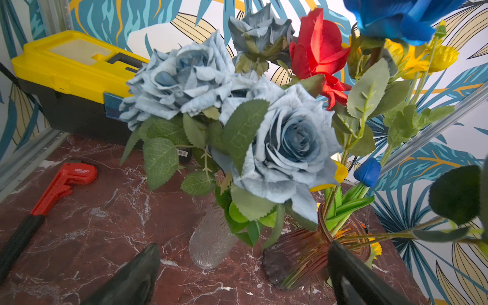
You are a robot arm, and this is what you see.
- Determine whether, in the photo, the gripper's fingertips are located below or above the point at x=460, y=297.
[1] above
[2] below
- 1
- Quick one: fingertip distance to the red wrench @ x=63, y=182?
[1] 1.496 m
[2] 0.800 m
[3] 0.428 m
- 3
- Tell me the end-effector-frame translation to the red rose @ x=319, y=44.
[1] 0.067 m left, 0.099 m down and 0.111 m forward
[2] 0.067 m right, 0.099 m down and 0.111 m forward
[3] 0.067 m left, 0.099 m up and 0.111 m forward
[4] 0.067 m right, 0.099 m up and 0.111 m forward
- 4
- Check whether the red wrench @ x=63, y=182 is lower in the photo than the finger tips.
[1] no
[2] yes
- 1
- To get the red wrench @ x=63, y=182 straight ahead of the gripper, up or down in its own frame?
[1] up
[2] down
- 2
